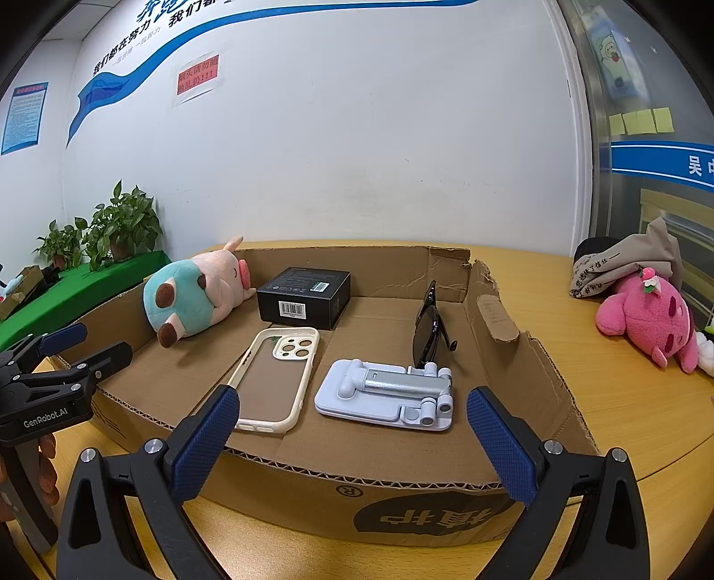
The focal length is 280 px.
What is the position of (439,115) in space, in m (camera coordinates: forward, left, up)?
(0.604, -0.251, 0.548)

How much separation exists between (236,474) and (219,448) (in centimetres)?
3.5

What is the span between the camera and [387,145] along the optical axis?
0.699m

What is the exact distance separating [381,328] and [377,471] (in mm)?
199

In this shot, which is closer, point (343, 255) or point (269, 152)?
point (343, 255)

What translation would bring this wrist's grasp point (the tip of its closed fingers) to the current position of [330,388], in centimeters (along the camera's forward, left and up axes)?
(9.7, 1.8, -3.2)

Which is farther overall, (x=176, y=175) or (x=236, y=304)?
(x=176, y=175)

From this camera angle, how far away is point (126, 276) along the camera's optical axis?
2.892 feet

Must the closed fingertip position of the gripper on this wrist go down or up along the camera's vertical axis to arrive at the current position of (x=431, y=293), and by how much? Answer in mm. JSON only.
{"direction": "up", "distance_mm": 55}

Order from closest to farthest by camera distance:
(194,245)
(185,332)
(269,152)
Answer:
(185,332), (269,152), (194,245)

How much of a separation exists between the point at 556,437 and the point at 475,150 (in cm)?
76.6

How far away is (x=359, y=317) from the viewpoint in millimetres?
373

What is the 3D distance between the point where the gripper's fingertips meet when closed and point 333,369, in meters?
0.120

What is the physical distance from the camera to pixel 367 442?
191 mm

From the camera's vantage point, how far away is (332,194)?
32.18 inches

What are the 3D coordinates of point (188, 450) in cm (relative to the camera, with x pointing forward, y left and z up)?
(6.3, 4.8, -4.2)

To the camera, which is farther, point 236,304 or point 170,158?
point 170,158

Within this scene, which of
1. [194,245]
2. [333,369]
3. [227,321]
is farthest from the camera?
[194,245]

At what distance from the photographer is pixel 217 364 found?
279mm

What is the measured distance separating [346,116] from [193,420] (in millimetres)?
877

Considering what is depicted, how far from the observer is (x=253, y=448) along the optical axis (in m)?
0.183

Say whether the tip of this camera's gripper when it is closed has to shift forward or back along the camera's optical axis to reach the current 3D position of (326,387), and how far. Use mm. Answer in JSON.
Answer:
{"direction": "forward", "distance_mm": 97}

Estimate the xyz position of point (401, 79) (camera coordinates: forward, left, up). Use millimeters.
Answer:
(581, -149, 673)

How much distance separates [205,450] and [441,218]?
833mm

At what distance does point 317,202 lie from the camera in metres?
0.844

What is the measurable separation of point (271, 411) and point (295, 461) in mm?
57

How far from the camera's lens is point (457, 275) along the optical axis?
38.7 cm
